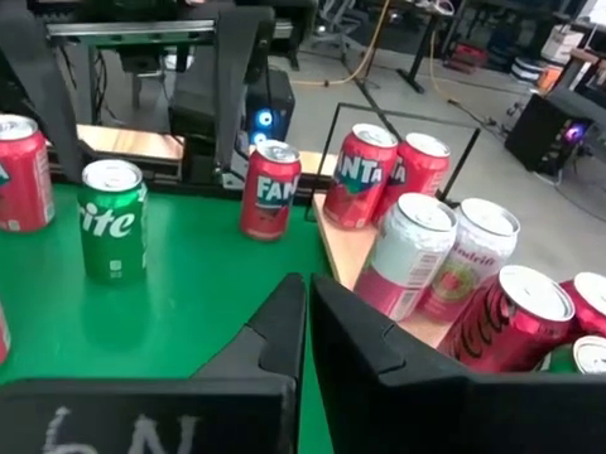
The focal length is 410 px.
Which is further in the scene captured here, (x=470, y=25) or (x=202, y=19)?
(x=470, y=25)

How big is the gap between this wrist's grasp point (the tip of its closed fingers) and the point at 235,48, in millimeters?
140

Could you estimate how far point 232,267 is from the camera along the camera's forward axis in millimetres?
492

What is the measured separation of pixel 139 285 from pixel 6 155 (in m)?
0.186

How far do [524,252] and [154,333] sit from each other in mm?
2322

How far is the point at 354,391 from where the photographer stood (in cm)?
7.2

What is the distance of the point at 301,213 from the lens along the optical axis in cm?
61.5

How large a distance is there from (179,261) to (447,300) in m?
0.297

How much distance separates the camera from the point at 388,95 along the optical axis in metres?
3.850

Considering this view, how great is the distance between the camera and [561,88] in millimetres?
3505

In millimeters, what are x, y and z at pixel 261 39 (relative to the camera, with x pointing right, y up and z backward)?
(-21, 97, -209)

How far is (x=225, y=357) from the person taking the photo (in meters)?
0.063

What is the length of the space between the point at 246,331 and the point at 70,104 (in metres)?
0.171

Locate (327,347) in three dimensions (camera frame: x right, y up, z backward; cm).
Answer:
(0.5, -2.5, -8.7)

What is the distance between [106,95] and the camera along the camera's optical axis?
2520 millimetres

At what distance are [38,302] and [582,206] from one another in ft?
11.076

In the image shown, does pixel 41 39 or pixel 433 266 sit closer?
pixel 41 39

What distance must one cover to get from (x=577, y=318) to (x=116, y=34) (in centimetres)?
36.1

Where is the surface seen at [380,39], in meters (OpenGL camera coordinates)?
(0.887, 2.164, -4.762)

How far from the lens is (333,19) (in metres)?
4.504

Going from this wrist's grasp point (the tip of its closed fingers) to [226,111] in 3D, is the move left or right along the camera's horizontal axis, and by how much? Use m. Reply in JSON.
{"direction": "left", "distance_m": 0.040}

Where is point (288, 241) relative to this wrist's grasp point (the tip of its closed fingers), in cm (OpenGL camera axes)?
(-2.4, -0.2, -44.7)

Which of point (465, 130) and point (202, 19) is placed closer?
point (202, 19)

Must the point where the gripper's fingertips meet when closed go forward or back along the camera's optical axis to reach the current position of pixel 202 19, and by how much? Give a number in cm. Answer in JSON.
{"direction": "forward", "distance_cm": 9.8}

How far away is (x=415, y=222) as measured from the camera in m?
0.355

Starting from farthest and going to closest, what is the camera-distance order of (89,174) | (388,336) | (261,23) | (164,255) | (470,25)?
1. (470,25)
2. (164,255)
3. (89,174)
4. (261,23)
5. (388,336)

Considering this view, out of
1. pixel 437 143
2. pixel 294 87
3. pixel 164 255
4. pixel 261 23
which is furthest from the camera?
pixel 294 87
